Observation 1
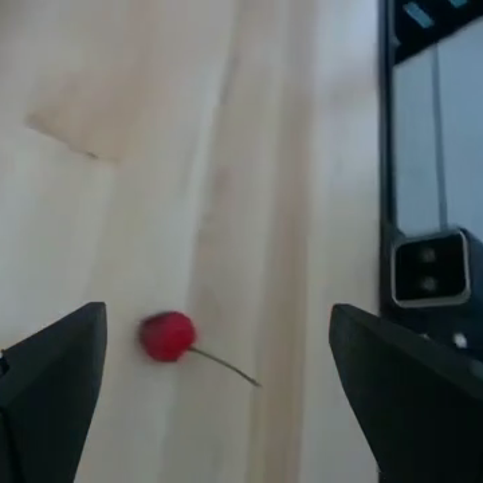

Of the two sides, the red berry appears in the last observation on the left.
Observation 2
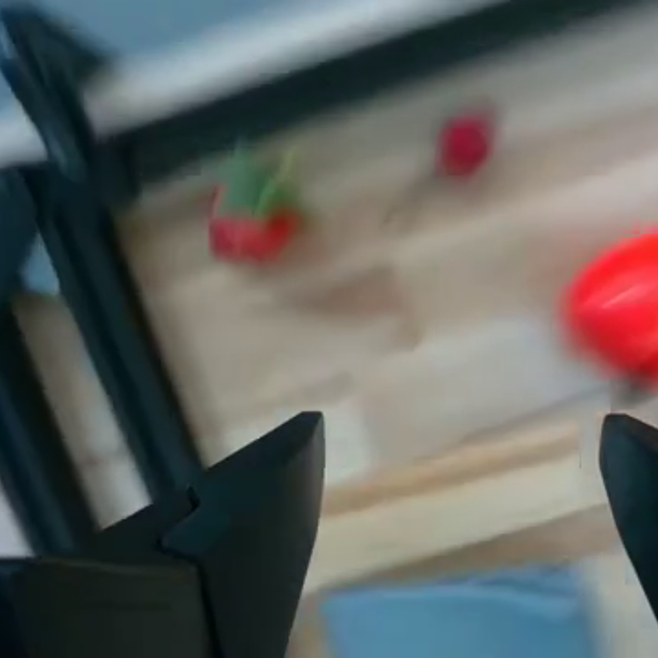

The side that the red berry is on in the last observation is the right.
